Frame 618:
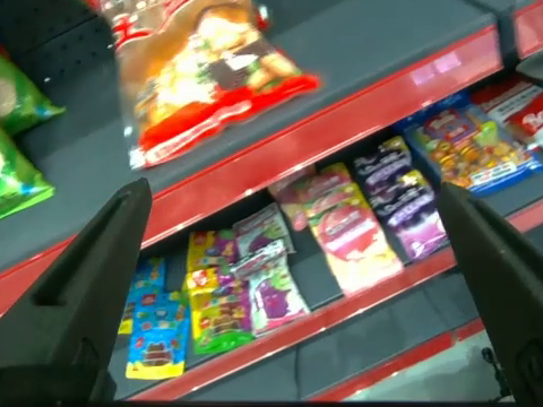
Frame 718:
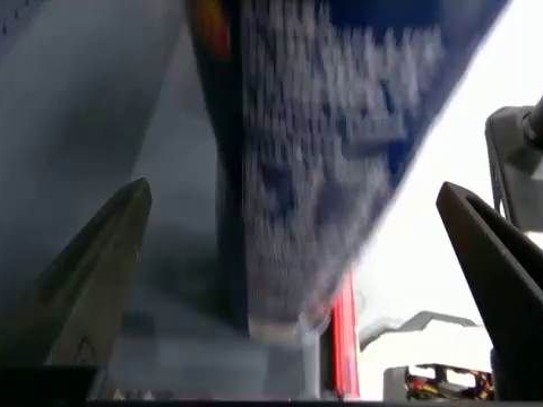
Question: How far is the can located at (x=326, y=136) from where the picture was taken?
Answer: Roughly 0.094 metres

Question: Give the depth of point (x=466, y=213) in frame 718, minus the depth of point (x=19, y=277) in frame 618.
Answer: -0.236 metres

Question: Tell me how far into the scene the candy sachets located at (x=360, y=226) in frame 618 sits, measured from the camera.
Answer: Roughly 0.683 metres

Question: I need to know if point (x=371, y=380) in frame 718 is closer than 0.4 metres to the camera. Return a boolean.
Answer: False

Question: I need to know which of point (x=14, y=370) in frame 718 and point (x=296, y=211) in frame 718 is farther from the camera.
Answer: Point (x=296, y=211) in frame 718

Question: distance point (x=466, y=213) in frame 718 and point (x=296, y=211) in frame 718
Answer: Roughly 0.050 metres

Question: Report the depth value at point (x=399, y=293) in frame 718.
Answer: Roughly 1.122 metres

